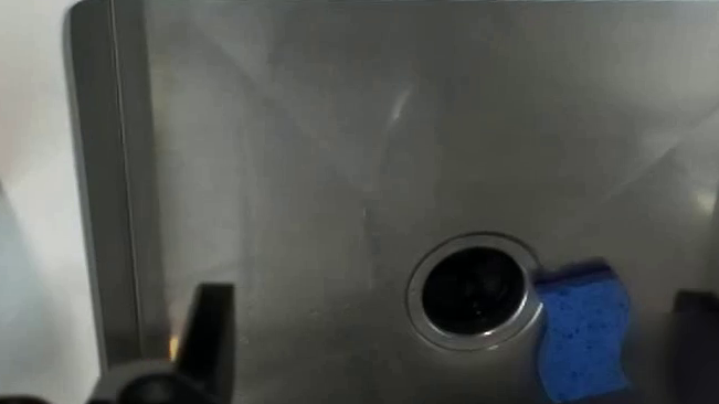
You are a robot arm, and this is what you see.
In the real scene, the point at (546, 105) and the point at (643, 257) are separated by eighteen centimetres, point to point.
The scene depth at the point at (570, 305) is seventy-two centimetres.
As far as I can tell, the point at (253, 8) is fifty-eight centimetres from the camera.
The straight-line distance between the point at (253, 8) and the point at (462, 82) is seventeen centimetres.
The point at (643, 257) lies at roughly seventy-two centimetres from the camera.
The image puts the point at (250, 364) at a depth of seventy-three centimetres.
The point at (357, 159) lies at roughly sixty-five centimetres from the camera.
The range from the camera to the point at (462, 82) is sixty-three centimetres.
